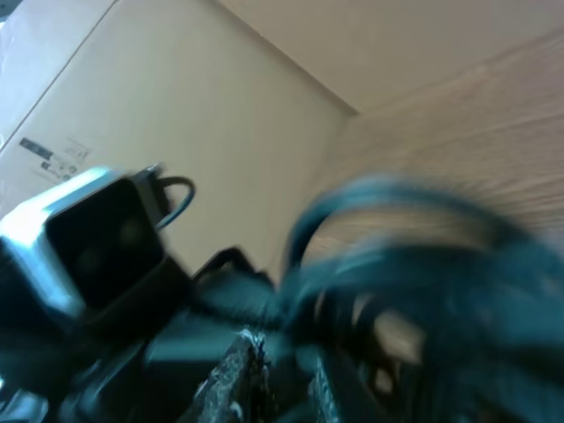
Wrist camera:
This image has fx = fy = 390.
Operator: Which sits further from the lens, point x=232, y=180 or point x=132, y=252?
Robot: Point x=232, y=180, by depth.
Operator: delta depth point x=191, y=29 vs point x=18, y=404? Roughly is fine.
Robot: Depth difference is 77cm.
Operator: Depth to point x=481, y=133, please. Roughly is fine.
Robot: 58cm from the camera.
Operator: Is point x=128, y=89 in excess of 140cm from the lens? Return a boolean.
Robot: False
Operator: From where this photo was taken, how far away is point x=207, y=180? Roughly is fine.
Robot: 102cm from the camera.
Operator: Can you estimate how far point x=132, y=252 is from point x=232, y=180? Roughly is fine.
Robot: It comes to 90cm.
Operator: Report the point-to-point distance between point x=128, y=89 and point x=481, y=133. Roughly is fine.
Robot: It comes to 79cm.
